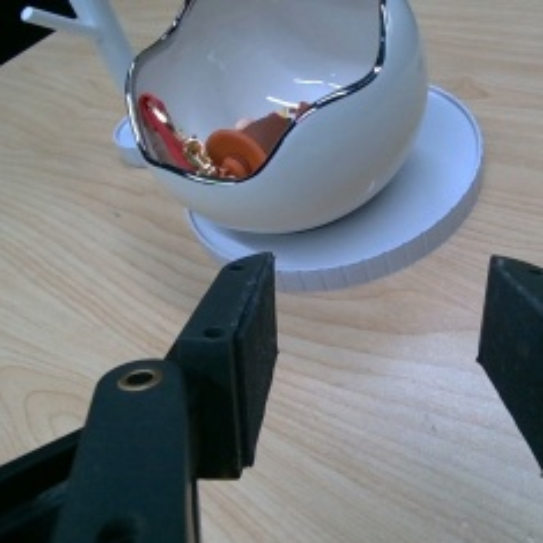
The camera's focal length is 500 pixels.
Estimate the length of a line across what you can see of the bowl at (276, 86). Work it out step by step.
Real size ≈ 13.1 cm
Edges: (130, 116), (421, 116)
Size in pixels = 421 - 130 = 291 px
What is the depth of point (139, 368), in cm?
7.1
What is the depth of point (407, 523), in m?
0.168
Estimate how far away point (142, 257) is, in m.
0.282
